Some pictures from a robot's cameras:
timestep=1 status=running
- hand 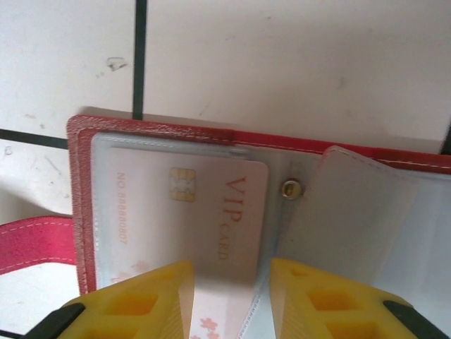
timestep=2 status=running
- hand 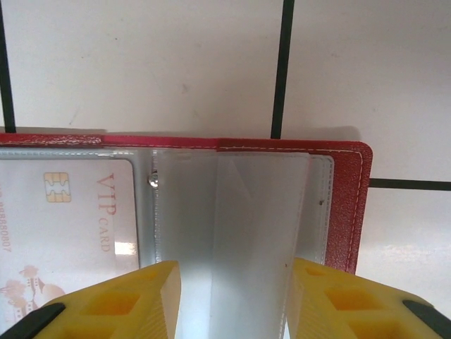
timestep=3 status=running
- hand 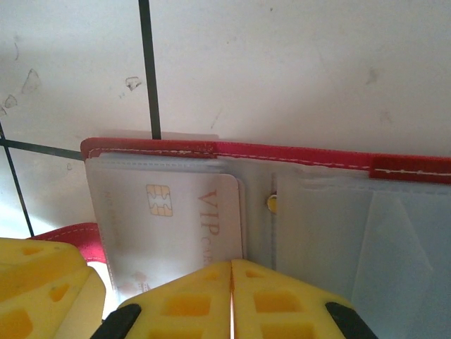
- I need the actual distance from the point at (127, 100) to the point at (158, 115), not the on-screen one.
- 1.4 centimeters
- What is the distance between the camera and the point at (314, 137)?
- 7.3 centimeters
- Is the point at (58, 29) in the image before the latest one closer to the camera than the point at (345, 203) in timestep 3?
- no
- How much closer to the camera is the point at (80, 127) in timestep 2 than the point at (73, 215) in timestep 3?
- 3.2 centimeters
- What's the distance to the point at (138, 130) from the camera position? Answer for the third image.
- 9.9 centimeters
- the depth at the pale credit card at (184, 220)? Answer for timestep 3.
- 9.3 centimeters
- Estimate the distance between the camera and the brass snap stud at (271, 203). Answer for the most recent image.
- 8.1 centimeters
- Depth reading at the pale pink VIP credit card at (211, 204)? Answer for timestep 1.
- 9.2 centimeters
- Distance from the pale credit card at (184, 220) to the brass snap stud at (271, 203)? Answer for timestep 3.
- 3.1 centimeters
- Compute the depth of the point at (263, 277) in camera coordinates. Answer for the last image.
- 7.6 centimeters
